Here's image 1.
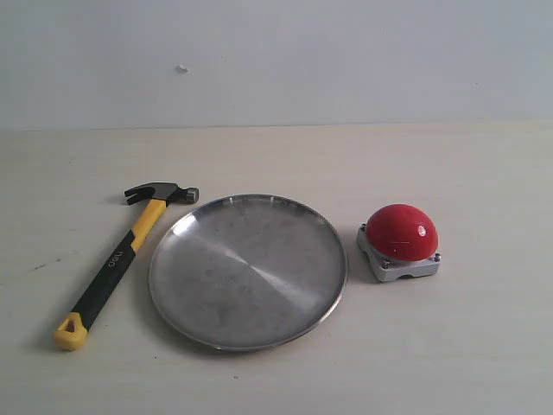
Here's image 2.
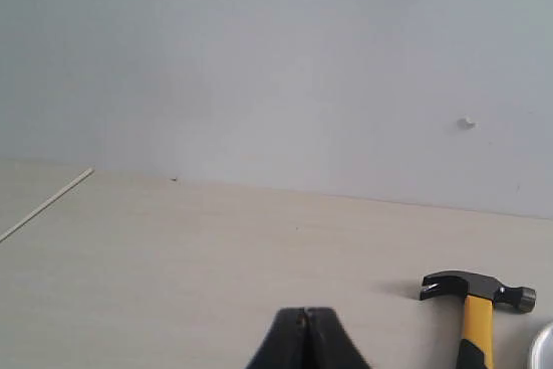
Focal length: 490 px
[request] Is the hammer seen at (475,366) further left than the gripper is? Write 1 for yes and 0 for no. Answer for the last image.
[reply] 0
